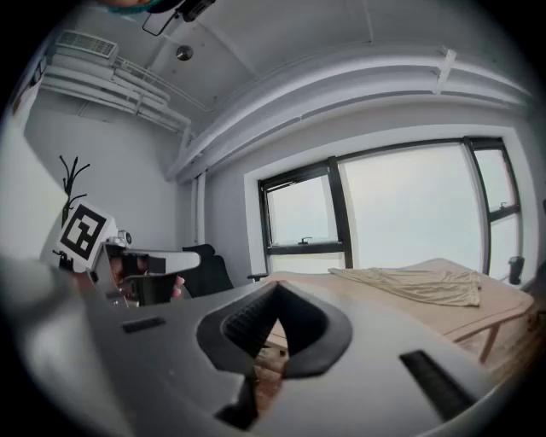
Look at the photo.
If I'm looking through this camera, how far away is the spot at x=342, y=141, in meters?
0.952 meters.
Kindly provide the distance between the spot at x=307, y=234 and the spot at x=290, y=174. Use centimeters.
72.0 centimeters.
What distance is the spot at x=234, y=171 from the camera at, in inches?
60.3 inches.
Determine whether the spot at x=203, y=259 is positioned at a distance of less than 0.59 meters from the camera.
No.
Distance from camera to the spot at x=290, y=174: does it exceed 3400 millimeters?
No.
